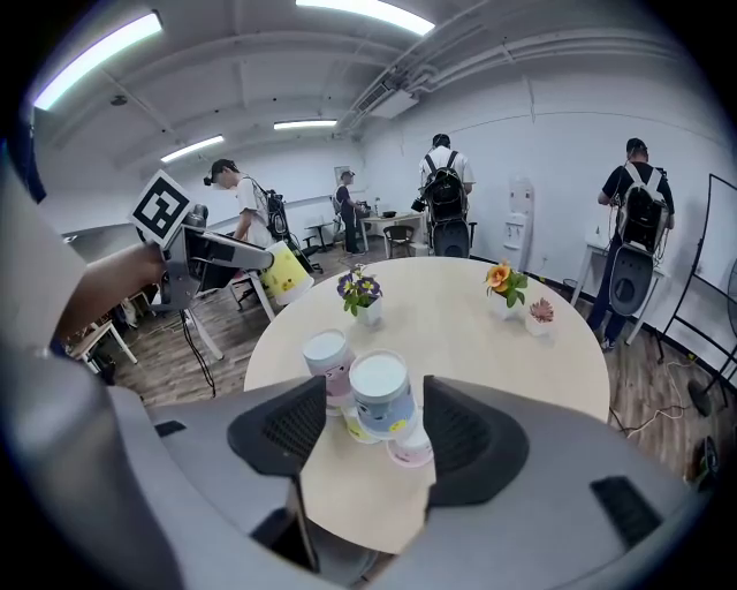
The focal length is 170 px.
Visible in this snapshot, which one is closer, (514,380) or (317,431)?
(317,431)

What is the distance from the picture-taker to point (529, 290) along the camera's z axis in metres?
0.478

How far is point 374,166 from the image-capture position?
13.005 feet

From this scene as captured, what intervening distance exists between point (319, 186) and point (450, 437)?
5089mm

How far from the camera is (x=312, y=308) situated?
0.599 metres

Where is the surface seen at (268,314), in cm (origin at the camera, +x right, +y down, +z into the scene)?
(-100.8, 20.8, 153.3)

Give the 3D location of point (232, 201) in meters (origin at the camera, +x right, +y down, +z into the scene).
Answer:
(-3.366, -2.177, 3.208)

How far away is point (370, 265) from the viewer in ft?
2.965

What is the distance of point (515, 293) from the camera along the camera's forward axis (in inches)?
13.16

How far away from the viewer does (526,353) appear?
293 mm

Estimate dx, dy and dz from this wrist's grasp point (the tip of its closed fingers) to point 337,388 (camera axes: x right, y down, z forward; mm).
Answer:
(-35, 63, 85)

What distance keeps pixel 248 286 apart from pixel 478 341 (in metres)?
3.508

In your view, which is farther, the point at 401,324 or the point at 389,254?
the point at 389,254

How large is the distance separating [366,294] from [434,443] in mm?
351

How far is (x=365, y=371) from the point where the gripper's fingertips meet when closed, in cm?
4.9

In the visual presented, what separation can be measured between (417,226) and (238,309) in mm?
3526

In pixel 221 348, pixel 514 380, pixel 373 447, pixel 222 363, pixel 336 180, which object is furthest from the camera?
pixel 336 180

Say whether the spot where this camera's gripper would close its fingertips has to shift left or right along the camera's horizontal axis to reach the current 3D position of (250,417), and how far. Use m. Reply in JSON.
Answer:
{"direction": "left", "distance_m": 0.037}

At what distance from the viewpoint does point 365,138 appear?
12.544ft

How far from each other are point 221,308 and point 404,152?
4.603m

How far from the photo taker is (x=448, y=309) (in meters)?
0.480

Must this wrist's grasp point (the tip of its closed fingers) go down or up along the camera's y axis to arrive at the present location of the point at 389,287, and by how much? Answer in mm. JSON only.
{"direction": "up", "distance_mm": 72}

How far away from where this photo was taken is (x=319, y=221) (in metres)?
4.344

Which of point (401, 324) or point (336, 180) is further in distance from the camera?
point (336, 180)

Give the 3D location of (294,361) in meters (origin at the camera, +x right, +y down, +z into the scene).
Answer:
(-0.192, 0.167, 0.387)

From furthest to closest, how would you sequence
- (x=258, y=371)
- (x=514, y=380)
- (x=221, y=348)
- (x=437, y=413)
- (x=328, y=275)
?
(x=328, y=275)
(x=221, y=348)
(x=258, y=371)
(x=514, y=380)
(x=437, y=413)

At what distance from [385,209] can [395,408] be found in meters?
3.869
